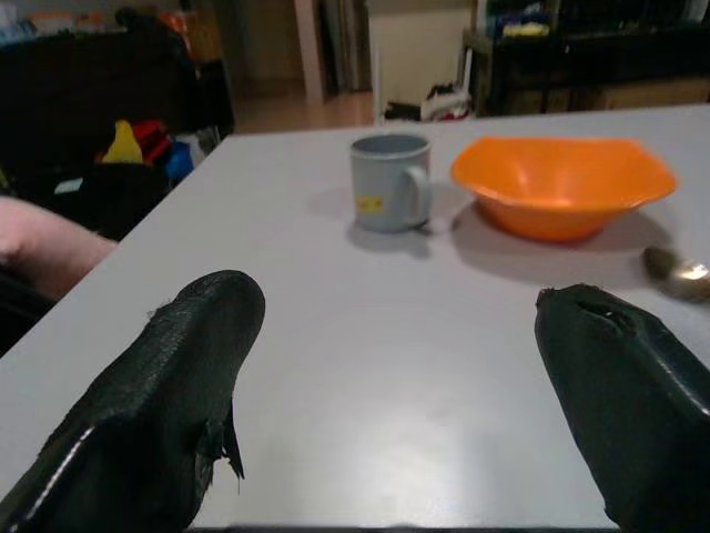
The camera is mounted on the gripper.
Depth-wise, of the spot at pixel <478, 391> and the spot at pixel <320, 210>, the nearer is the spot at pixel <478, 391>.
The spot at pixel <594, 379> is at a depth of 3.1 in.
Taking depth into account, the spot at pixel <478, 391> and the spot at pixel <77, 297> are 13.1 in apart.
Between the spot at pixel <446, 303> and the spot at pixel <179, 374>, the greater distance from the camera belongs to the spot at pixel <446, 303>.
